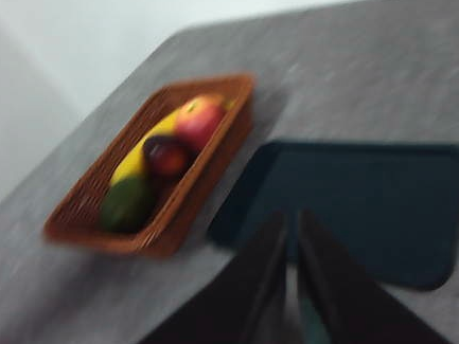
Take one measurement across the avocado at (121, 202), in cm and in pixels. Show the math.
Real size ≈ 5.6 cm
Endpoints: (106, 195), (148, 216)
Apparent size = √((148 − 106)² + (216 − 195)²) = 47 px
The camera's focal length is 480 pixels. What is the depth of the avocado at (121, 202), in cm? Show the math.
Depth = focal length × real size / apparent size = 480 × 5.6 / 47 = 57.2 cm
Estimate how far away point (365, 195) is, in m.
0.49
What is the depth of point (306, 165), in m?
0.56
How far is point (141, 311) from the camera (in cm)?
49.1
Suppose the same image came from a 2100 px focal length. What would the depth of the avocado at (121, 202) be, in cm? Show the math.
Depth = focal length × real size / apparent size = 2100 × 5.6 / 47 = 250.2 cm
